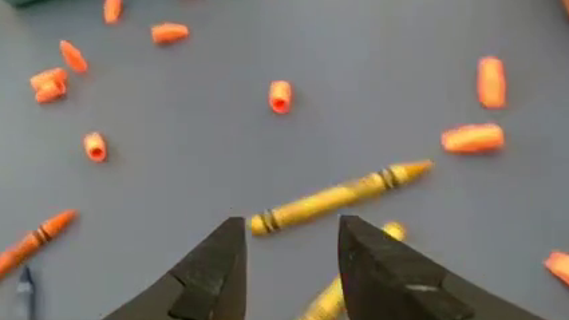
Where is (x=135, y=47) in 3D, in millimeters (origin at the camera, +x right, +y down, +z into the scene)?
(-112, -84, 322)

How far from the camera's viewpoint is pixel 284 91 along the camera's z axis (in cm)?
25.4

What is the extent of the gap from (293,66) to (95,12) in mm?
199

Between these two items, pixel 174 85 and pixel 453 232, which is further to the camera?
pixel 174 85

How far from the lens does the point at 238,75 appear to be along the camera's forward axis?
0.281 meters

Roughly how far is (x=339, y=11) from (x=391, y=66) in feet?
0.210

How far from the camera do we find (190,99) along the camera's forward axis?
0.908 feet

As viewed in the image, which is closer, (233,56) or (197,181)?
(197,181)

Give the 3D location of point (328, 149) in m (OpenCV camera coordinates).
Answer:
(0.023, -0.006, 0.234)

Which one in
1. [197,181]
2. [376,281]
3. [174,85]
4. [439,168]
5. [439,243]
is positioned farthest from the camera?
[174,85]

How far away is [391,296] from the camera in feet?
0.247

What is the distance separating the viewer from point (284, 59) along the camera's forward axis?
281mm

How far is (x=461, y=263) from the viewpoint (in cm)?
18.8

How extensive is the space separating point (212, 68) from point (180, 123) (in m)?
0.048

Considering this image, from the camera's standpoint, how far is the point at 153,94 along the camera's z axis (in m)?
0.287

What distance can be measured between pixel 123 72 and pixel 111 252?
142 millimetres

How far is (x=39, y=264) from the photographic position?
22.6cm
